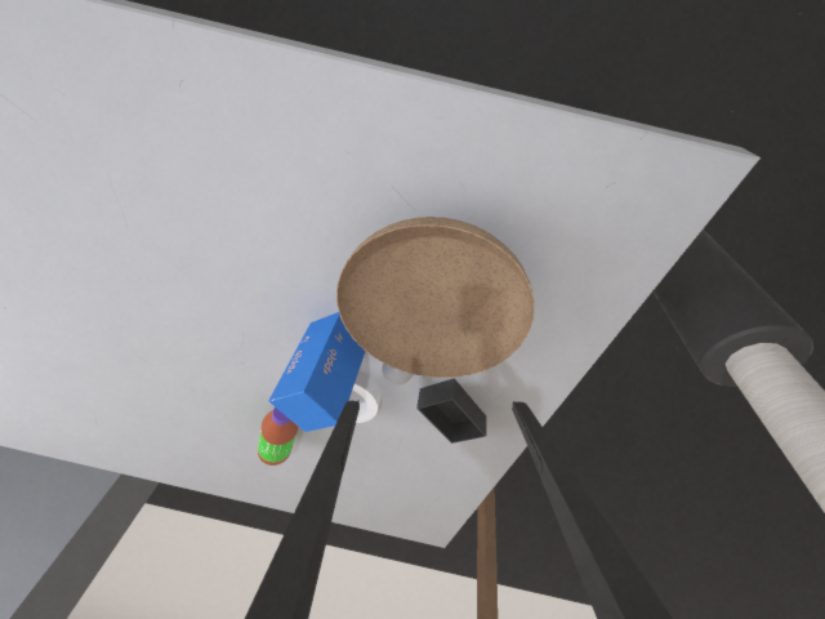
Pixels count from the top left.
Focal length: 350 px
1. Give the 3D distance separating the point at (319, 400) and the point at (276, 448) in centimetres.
28 centimetres
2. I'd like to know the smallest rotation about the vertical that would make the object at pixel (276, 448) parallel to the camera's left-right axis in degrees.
69 deg
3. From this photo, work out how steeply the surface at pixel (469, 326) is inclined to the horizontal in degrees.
30 deg
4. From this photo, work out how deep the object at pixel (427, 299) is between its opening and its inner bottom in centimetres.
5 centimetres
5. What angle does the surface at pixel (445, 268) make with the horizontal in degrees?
0 deg
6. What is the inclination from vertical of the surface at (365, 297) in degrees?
49 deg
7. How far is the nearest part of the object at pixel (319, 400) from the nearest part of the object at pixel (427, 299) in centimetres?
3 centimetres
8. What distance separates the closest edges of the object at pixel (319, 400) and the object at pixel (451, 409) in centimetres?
10 centimetres
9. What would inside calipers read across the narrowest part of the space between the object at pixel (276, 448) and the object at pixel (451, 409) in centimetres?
20 centimetres
